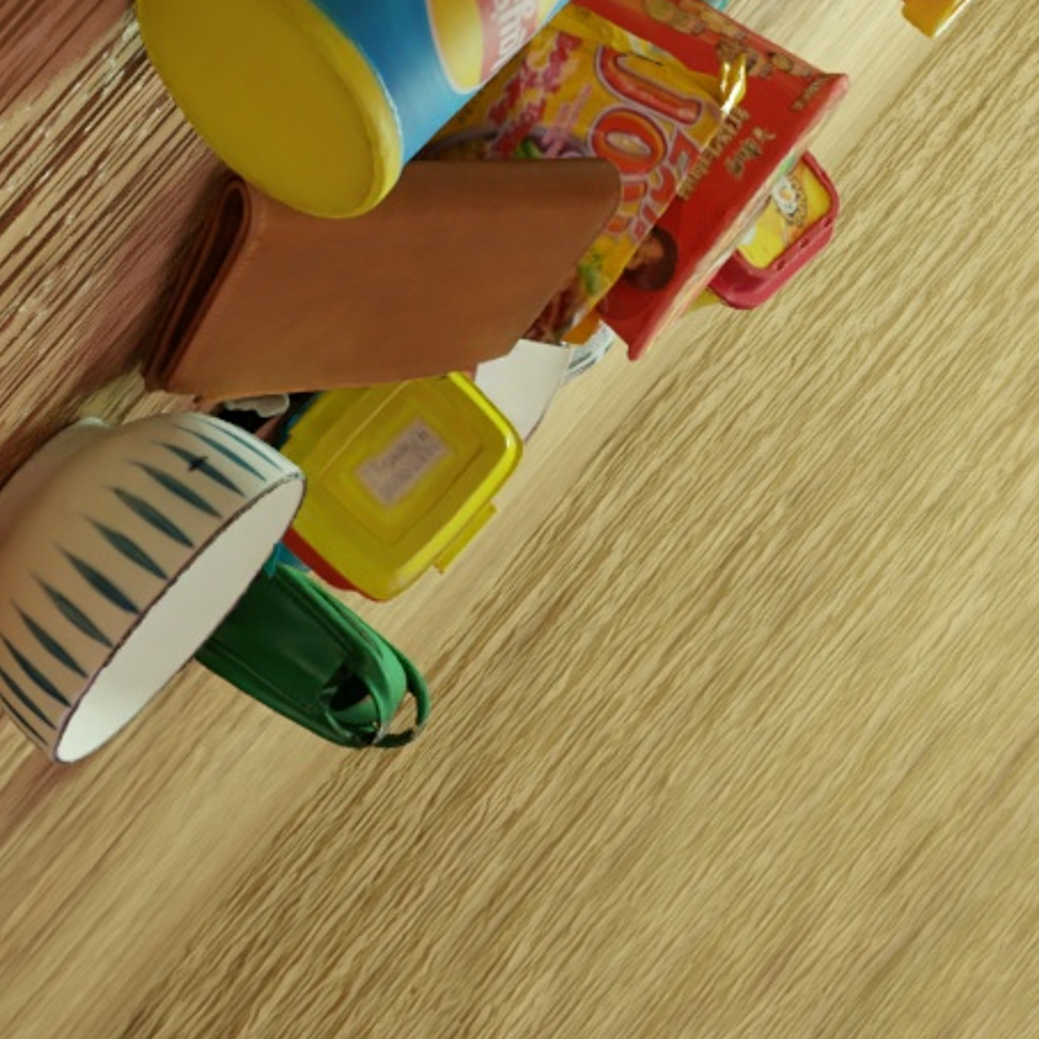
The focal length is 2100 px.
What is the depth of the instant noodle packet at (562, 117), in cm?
71.7
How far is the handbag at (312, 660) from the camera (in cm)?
110.2
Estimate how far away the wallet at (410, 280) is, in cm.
66.1
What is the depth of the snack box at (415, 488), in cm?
83.3
